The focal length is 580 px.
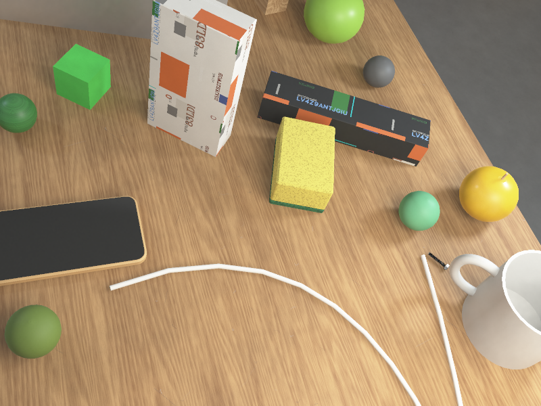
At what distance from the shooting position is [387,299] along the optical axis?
1.904 feet

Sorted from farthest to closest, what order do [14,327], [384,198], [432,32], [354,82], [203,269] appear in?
[432,32] → [354,82] → [384,198] → [203,269] → [14,327]

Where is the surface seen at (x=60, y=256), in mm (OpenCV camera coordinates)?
(-190, 48, 527)

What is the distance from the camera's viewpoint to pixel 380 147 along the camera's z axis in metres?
0.673

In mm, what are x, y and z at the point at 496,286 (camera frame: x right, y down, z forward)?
(207, 76, 533)

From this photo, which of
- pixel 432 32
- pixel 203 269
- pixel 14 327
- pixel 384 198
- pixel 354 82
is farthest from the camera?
pixel 432 32

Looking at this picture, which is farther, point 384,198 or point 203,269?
point 384,198

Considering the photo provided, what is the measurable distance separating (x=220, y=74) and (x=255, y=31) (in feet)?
0.810

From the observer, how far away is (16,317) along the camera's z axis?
18.03 inches

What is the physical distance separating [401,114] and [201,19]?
0.918 ft

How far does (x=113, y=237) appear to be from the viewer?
0.548 m

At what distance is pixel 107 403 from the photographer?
0.474 m

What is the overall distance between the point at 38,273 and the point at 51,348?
0.253 ft

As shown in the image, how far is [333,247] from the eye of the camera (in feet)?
1.971

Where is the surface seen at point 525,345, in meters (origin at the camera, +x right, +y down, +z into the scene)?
(0.229, 0.128, 0.523)

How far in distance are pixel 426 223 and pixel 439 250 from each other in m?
0.041

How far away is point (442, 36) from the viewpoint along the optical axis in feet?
6.689

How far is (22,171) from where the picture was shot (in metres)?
0.576

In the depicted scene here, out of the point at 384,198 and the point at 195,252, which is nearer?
the point at 195,252

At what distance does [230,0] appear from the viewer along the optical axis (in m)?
0.784

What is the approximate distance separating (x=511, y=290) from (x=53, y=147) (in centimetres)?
50.0

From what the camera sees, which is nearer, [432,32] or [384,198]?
[384,198]

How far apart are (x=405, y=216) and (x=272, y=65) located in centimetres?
26.1
